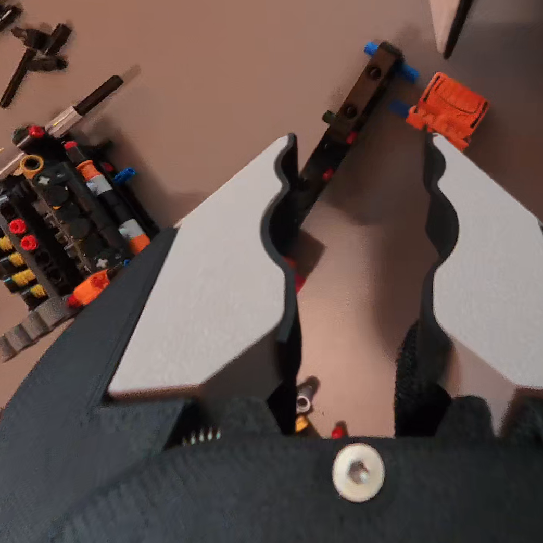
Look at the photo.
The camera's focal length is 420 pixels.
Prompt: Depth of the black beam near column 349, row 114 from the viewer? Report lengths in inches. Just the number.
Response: 5.9

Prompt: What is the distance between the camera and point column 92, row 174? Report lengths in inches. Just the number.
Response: 7.8

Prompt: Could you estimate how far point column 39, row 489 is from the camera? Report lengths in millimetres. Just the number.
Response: 65

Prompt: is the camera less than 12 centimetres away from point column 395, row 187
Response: no

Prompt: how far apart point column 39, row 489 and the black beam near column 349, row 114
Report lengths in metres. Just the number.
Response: 0.133

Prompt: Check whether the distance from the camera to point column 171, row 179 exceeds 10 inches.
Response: no

